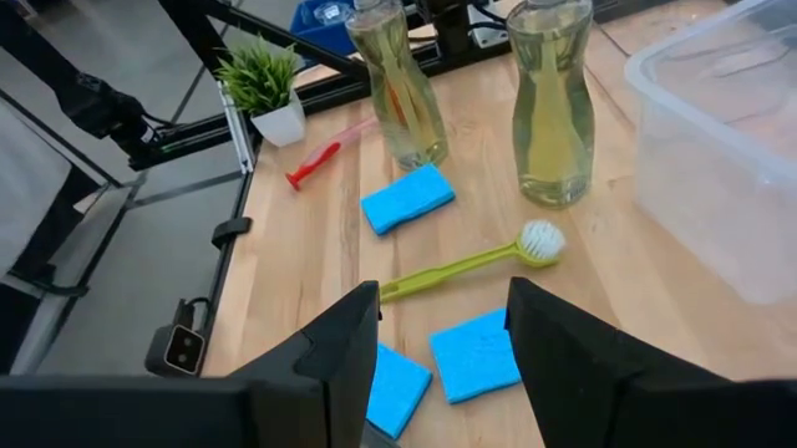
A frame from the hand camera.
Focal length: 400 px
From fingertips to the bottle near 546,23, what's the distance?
264 mm
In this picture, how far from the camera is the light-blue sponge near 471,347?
344 mm
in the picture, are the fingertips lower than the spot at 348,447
no
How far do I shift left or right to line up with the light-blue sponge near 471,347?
49 mm to the right
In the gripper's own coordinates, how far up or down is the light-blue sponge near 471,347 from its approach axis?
162 mm down
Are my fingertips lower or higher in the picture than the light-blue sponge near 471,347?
higher
